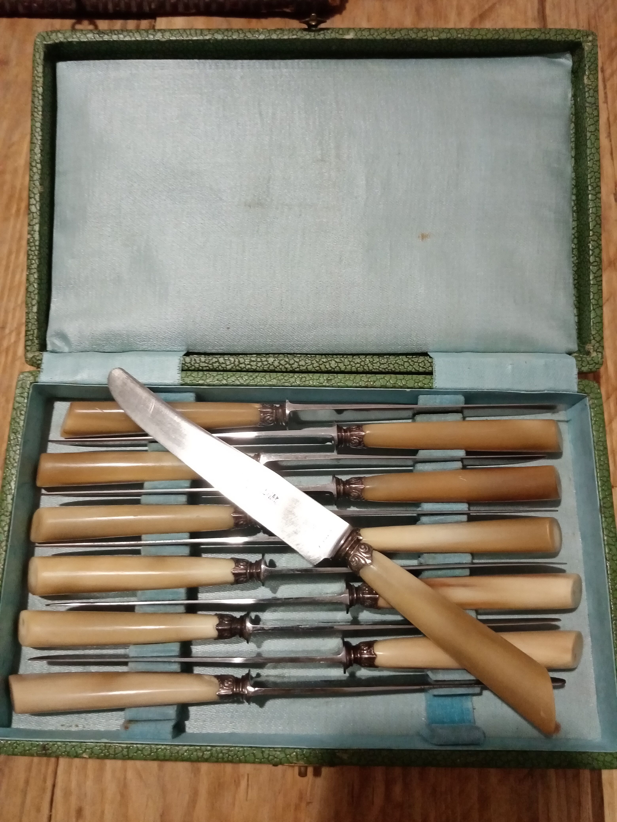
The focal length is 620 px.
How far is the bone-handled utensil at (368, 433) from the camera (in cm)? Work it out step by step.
Opposite edges: (216, 436), (561, 436)
Real span across the line of sight: about 15.6 cm
Span in the image = 561 - 216 = 345 px
Depth = focal length * real span / span in the image = 620 * 15.6 / 345 = 28.0 cm
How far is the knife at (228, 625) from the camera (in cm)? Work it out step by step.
Opposite edges: (16, 628), (413, 628)
Real span across the line of sight: about 16.6 cm
Span in the image = 413 - 16 = 397 px
Depth = focal length * real span / span in the image = 620 * 16.6 / 397 = 25.9 cm
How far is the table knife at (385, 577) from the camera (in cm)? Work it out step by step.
Opposite edges: (107, 379), (555, 709)
Real span across the line of sight: about 22.6 cm
Span in the image = sqrt((555 - 107)^2 + (709 - 379)^2) = 556 px
Depth = focal length * real span / span in the image = 620 * 22.6 / 556 = 25.2 cm
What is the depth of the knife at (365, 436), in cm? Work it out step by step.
Opposite edges: (215, 436), (560, 436)
Real span across the line of sight: about 15.6 cm
Span in the image = 560 - 215 = 345 px
Depth = focal length * real span / span in the image = 620 * 15.6 / 345 = 28.0 cm
